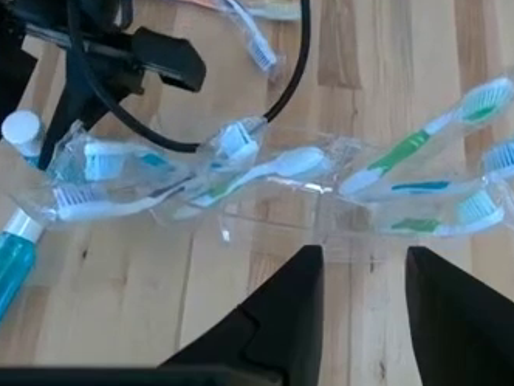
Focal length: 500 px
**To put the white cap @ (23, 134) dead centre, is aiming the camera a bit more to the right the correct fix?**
No

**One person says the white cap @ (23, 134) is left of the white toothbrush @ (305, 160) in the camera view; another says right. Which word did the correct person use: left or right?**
Left

